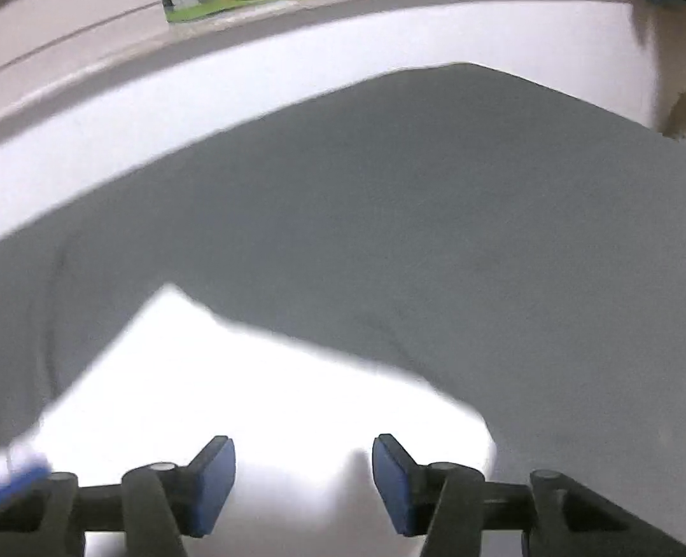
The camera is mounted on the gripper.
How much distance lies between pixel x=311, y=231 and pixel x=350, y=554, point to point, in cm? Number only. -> 26.1
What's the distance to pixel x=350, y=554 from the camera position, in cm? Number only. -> 16.8
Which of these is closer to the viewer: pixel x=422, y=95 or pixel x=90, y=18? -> pixel x=90, y=18
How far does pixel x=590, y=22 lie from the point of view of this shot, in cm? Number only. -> 99.8
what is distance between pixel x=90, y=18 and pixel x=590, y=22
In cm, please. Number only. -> 114.6
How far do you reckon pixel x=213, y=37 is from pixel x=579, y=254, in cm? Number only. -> 52.0
